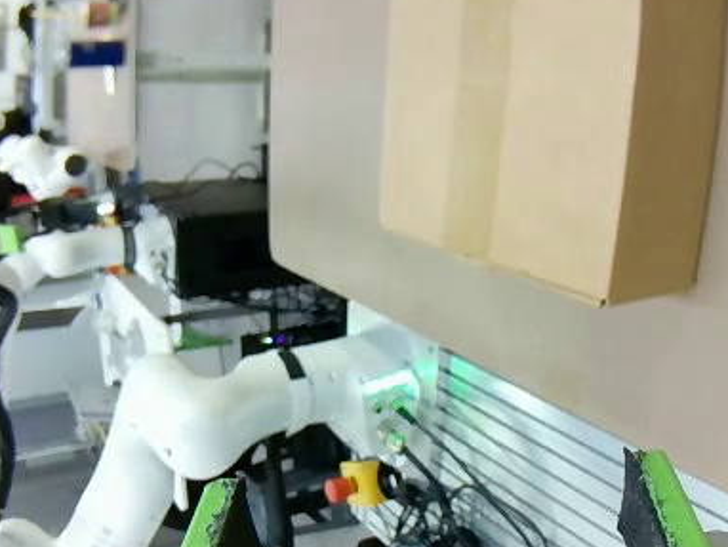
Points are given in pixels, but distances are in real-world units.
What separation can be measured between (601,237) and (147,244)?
184.6 cm

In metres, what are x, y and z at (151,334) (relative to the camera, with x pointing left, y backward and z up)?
(0.648, -2.051, -0.179)

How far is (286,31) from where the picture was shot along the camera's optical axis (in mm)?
943

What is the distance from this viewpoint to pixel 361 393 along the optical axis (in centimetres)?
93.4

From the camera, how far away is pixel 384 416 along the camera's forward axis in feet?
3.138

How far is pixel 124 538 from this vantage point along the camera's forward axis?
812mm

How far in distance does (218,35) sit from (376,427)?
296.3 centimetres

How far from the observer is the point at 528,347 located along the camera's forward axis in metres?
0.607

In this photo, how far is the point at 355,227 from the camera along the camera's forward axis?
834 mm

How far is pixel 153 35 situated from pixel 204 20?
99.1 cm

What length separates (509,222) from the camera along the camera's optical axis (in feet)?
1.503

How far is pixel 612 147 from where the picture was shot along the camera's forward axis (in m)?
0.380

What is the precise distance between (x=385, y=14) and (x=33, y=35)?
5543mm

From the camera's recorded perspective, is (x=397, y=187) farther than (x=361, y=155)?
No

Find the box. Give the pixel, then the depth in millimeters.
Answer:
(551, 63), 411 millimeters

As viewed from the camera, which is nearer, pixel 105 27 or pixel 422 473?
pixel 422 473

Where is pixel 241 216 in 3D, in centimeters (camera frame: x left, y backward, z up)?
(36.9, -206.4, 17.3)

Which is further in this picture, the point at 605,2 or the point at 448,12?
the point at 448,12
